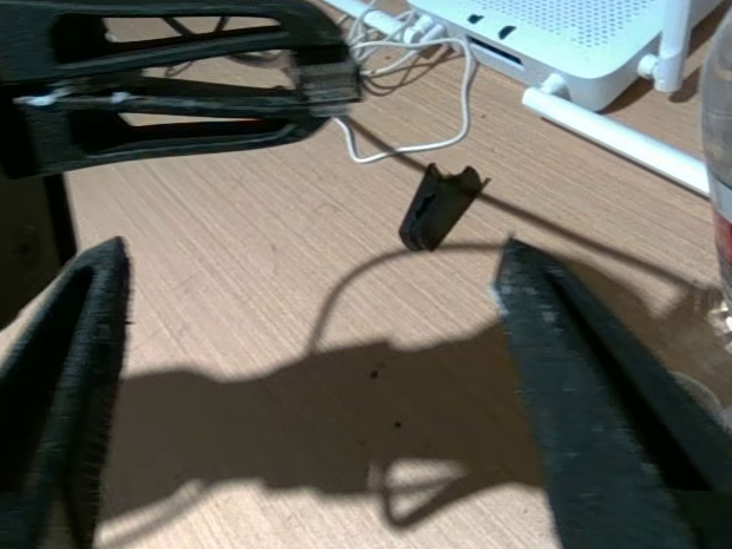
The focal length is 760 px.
* **farther from camera (the surface at (726, 87) vs the surface at (675, 131)):** surface at (675, 131)
* **the surface at (274, 252) z-depth (cm):** 52.5
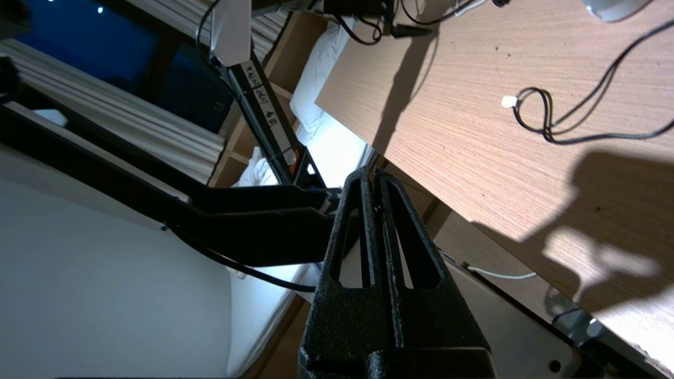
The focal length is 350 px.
* **farther from camera (the surface at (94, 273) vs the surface at (35, 356)):** surface at (94, 273)
* **the surface at (37, 233) z-depth (cm):** 188.3
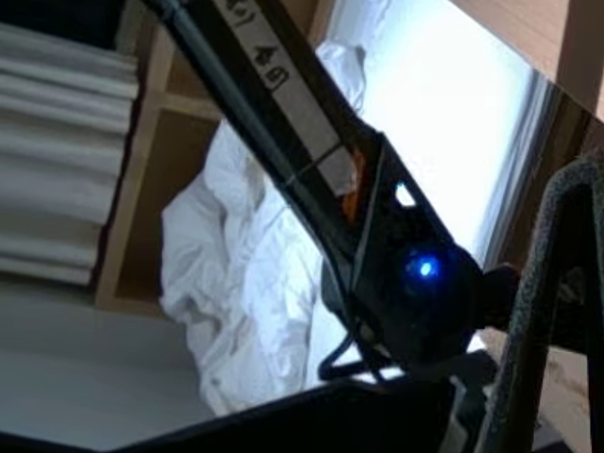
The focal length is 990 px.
* **the surface at (38, 352) z-depth (cm):** 256.7
